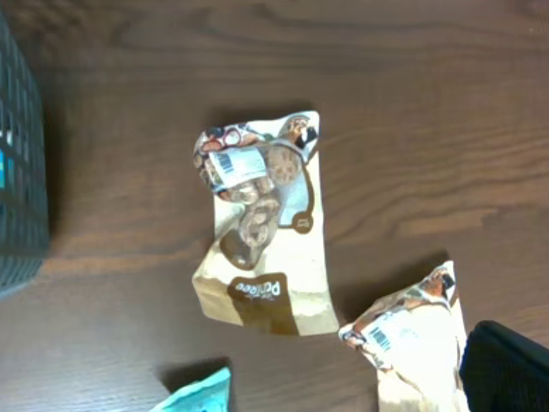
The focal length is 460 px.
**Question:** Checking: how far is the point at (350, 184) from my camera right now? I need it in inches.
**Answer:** 20.2 in.

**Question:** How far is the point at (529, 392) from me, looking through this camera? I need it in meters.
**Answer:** 0.084 m.

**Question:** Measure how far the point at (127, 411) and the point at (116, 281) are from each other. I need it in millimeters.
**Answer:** 127 mm.

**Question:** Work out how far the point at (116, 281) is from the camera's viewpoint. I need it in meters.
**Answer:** 0.454 m.

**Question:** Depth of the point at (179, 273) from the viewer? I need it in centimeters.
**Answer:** 46.6 cm.

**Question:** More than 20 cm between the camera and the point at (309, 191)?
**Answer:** Yes.

